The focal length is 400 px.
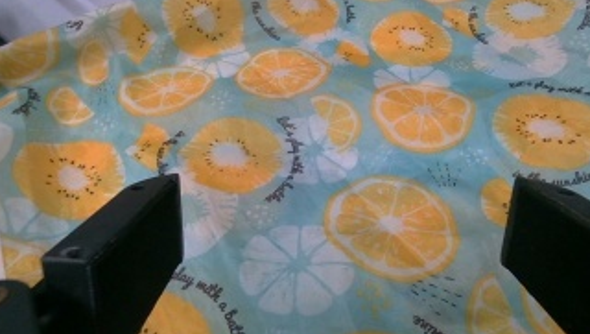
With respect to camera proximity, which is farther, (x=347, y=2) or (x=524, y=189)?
(x=347, y=2)

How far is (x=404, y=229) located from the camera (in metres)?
0.163

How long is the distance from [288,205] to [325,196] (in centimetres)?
1.7

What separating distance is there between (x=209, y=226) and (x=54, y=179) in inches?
3.15

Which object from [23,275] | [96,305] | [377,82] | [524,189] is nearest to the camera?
[96,305]

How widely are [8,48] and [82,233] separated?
205 millimetres

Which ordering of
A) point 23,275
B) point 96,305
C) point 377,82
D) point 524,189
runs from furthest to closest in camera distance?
point 377,82
point 23,275
point 524,189
point 96,305

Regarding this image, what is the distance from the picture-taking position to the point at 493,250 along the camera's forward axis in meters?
0.154

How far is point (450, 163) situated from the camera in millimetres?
180

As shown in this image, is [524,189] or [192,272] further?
[192,272]

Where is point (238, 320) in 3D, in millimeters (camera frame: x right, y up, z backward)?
(-20, -55, -145)

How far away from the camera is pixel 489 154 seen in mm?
182

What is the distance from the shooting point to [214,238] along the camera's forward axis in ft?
0.537

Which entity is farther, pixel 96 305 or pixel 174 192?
pixel 174 192

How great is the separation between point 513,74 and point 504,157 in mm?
61

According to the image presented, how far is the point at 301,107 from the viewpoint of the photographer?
202 mm

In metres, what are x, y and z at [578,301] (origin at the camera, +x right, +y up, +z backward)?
(0.053, -0.025, -0.074)

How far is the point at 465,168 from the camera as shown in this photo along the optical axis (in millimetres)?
178

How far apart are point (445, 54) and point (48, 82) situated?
223 mm

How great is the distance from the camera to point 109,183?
0.605 ft

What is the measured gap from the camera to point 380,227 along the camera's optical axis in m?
0.164

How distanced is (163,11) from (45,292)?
21.1 cm

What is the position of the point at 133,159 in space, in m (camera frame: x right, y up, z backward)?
(-0.076, 0.004, -0.191)
